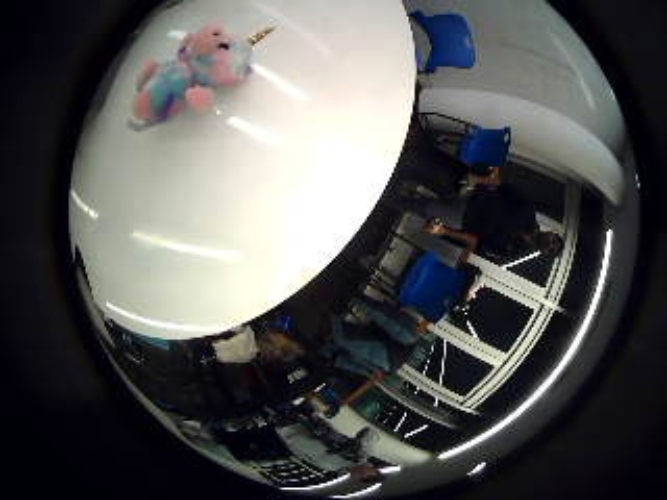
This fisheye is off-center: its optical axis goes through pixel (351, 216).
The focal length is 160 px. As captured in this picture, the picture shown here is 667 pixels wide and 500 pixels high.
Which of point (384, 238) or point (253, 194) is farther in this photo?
point (384, 238)

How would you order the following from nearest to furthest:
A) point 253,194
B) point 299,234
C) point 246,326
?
point 253,194, point 299,234, point 246,326

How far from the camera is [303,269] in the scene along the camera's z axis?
1.054 ft

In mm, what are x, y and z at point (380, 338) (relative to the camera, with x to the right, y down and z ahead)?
(223, 1038, 1045)

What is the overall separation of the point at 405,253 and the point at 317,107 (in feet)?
8.248

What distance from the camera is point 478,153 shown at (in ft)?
3.413

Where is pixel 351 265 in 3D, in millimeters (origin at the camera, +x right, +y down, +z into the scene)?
(-23, 655, 1837)

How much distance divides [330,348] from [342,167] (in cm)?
150.7

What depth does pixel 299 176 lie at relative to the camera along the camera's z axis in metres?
0.247

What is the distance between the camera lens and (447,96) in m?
1.359

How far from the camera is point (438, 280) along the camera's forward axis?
3.441ft

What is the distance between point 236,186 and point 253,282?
0.586ft

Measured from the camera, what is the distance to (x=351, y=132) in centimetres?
28.6

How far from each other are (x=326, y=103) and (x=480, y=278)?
5.743 feet

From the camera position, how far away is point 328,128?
251 mm

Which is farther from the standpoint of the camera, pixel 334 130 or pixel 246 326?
pixel 246 326

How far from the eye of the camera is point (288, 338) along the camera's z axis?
831mm

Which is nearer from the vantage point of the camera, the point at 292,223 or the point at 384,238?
the point at 292,223

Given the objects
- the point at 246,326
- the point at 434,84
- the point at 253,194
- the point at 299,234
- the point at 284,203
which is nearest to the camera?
the point at 253,194

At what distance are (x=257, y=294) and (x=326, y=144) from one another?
1.040 feet

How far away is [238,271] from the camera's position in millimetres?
220

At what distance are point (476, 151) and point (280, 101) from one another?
1476 millimetres

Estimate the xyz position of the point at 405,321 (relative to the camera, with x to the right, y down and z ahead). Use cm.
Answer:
(42.4, 89.5, 106.7)
